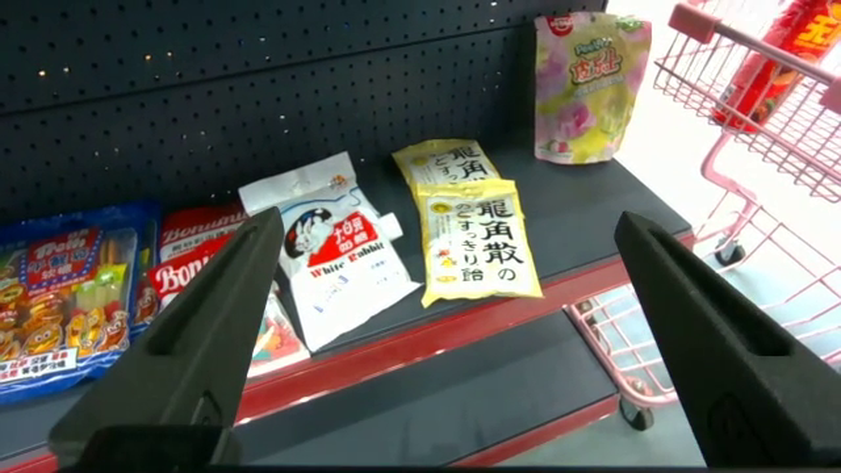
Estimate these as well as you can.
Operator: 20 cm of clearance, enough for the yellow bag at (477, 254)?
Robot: yes
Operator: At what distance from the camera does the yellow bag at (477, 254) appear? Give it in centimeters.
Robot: 49.4 cm
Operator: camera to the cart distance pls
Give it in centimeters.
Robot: 113.4 cm
